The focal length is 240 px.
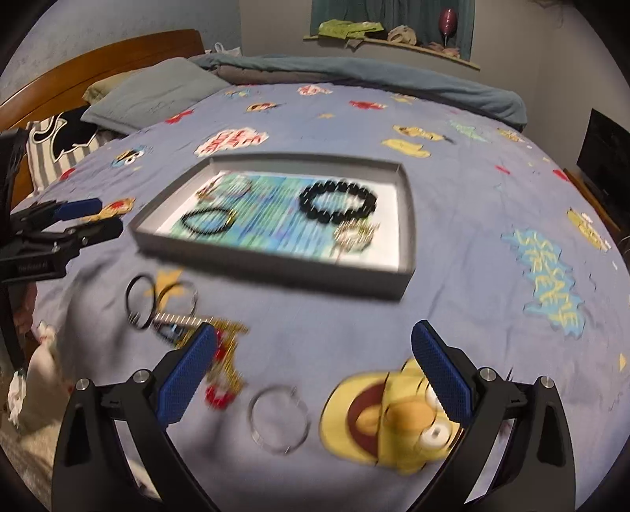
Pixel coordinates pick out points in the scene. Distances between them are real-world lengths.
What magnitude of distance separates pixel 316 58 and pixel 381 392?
1.34 m

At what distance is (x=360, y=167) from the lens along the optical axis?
0.30 m

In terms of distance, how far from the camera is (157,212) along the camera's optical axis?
0.26 m

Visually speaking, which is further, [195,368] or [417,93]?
[417,93]

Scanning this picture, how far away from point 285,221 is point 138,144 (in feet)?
2.02

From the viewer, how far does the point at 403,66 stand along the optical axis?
834mm

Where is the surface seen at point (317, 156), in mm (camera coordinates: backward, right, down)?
(-308, 8, -139)

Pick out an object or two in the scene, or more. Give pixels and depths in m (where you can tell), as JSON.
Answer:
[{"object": "black hair tie", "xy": [134, 299]}, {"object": "large black bead bracelet", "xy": [339, 217]}, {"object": "small dark bead bracelet", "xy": [205, 229]}, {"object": "grey tray", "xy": [276, 272], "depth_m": 0.193}, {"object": "pearl clip", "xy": [352, 236], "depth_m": 0.236}, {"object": "clear ring", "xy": [254, 414]}]

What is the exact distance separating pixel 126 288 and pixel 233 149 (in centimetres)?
33.3

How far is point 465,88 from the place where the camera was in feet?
2.44

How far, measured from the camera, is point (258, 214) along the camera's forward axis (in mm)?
272

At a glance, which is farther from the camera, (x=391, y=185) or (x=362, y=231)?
(x=391, y=185)

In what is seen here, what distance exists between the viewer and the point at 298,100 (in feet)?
2.31

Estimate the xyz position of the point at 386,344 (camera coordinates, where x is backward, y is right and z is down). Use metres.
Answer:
(-0.158, 0.053, 0.061)

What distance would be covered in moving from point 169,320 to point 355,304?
0.16 meters

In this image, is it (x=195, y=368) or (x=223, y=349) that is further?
(x=223, y=349)

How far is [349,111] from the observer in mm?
599

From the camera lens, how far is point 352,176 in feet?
1.02
